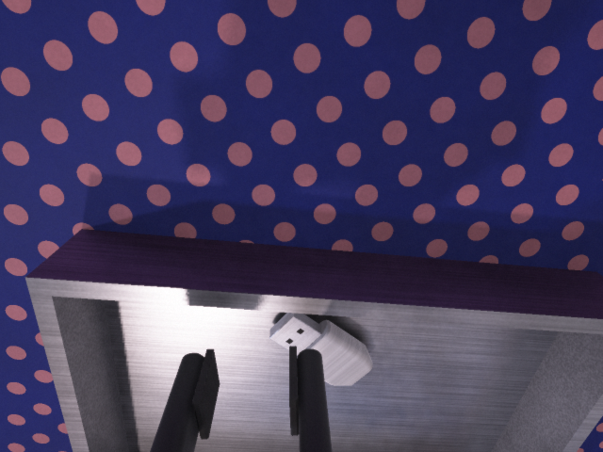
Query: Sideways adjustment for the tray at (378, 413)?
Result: Close to 4.4 cm to the right.
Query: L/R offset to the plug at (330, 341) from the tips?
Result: Just about 2.3 cm to the right.
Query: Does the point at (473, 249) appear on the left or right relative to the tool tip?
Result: It's right for the point at (473, 249).
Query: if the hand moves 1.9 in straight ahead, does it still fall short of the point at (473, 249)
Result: no
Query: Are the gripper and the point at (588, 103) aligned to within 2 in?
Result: no
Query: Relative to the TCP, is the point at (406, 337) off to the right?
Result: yes
